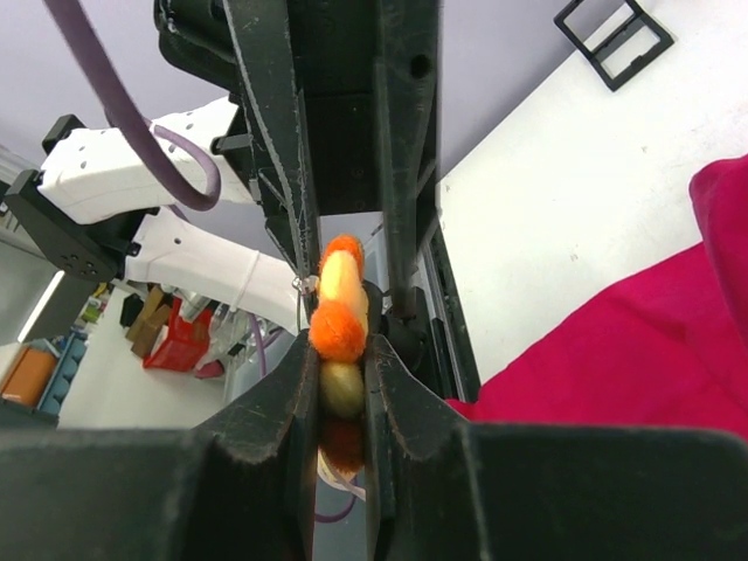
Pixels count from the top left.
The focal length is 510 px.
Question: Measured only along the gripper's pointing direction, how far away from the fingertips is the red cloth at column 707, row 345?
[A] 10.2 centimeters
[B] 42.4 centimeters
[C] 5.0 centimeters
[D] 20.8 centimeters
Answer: [A]

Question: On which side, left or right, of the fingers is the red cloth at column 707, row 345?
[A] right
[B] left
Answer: [A]

